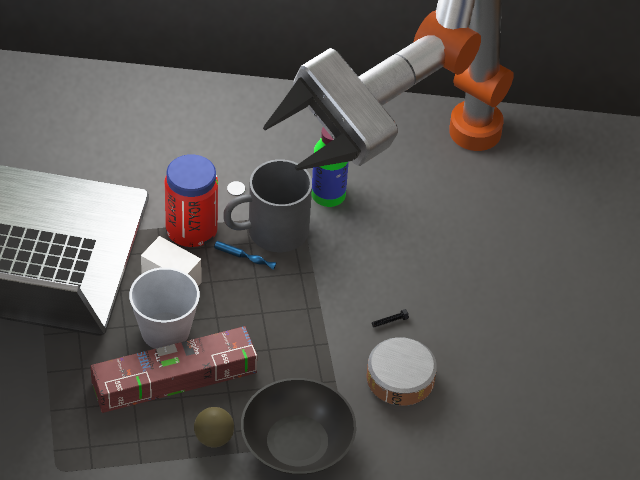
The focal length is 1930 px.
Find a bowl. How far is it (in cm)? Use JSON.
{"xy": [298, 426], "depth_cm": 234.5}
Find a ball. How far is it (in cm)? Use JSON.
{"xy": [214, 427], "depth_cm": 229.1}
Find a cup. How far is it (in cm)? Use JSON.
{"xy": [164, 305], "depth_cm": 244.0}
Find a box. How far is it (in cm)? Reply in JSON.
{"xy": [173, 369], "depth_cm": 235.0}
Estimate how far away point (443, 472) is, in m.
2.317
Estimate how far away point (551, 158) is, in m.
2.654
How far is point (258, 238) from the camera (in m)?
2.519
